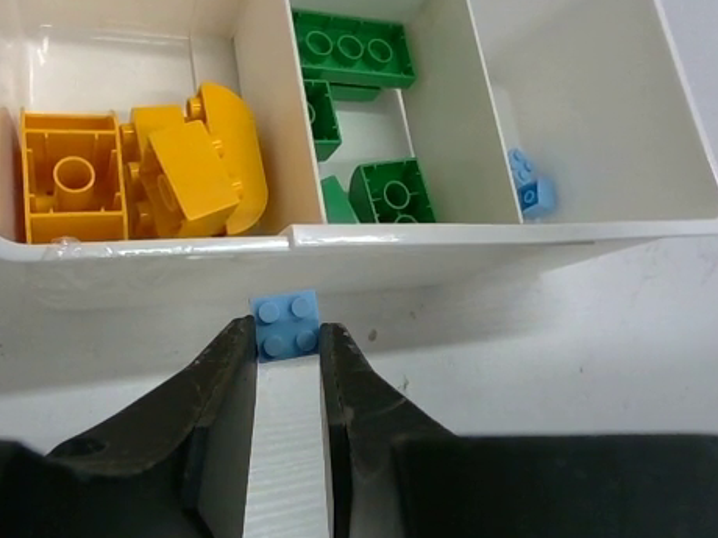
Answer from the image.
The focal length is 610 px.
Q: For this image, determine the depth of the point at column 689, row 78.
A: Approximately 17.8 in
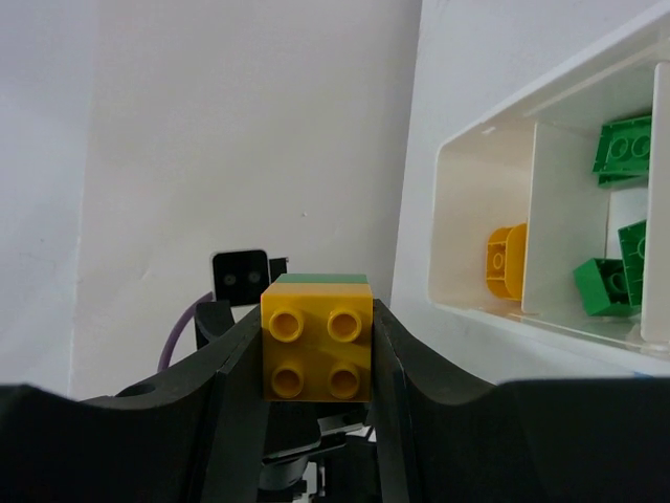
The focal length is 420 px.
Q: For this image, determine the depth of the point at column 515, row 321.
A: Approximately 9.3 in
